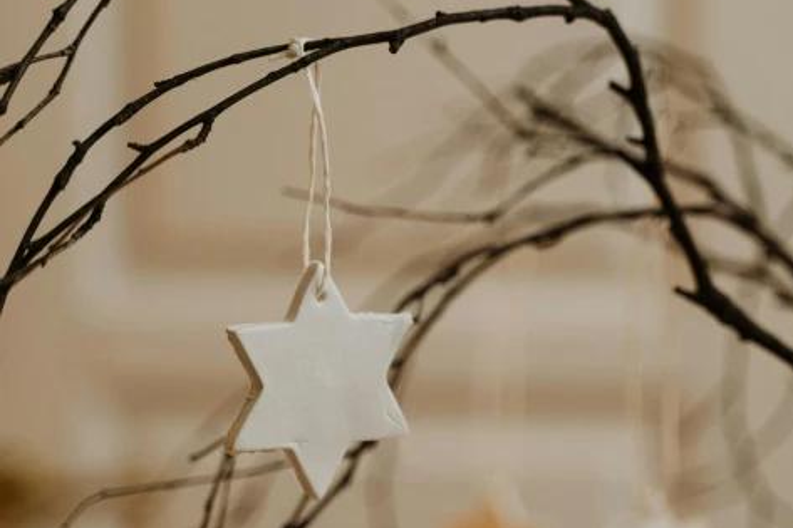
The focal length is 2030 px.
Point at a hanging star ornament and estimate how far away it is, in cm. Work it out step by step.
Pixel: (317, 381)
Opposite edges: (300, 481), (332, 280)
Span in pixels = sqrt((332 - 300)**2 + (481 - 280)**2) = 204 px
True span ~ 5.2 cm
Distance from the camera = focal length * true span / span in pixels = 2030 * 5.2 / 204 = 51.7 cm
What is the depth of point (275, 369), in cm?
51.4
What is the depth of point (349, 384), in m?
0.522
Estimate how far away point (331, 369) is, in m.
0.520
